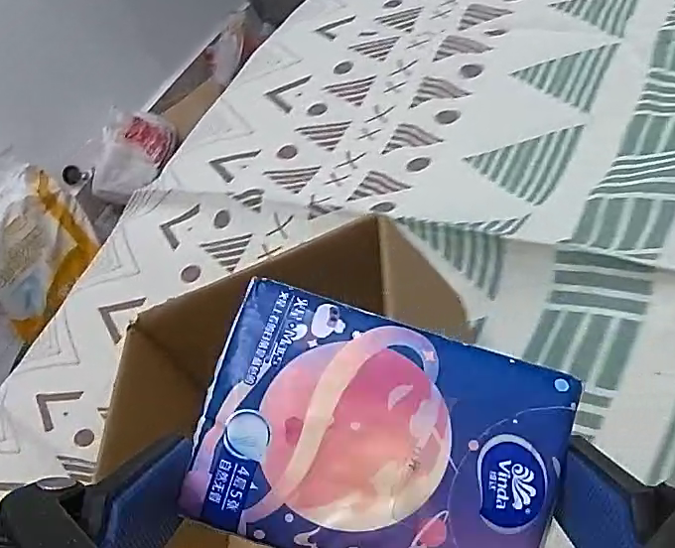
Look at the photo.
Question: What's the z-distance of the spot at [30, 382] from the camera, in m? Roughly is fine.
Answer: 0.53 m

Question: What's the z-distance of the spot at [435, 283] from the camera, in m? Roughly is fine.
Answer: 0.34 m

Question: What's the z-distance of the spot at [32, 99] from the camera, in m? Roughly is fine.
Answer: 1.38 m

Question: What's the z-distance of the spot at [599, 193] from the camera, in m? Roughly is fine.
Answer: 0.38 m

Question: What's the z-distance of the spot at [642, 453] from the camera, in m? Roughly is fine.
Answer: 0.29 m

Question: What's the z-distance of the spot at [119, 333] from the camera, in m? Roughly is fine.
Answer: 0.52 m

